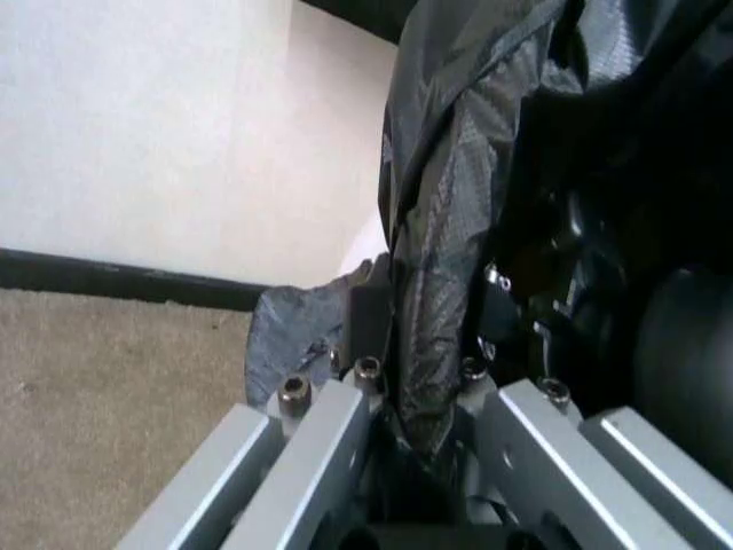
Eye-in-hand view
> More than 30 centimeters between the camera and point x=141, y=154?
Yes
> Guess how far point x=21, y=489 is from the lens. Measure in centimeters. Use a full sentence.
Relative to the camera, point x=21, y=489 sits at a depth of 42 centimeters.
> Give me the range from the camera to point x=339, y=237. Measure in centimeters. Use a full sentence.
Along the camera's viewing axis, point x=339, y=237 is 61 centimeters out.
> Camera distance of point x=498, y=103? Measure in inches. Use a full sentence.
From where the picture was taken, point x=498, y=103 is about 4 inches away.
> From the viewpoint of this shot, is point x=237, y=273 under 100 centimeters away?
Yes
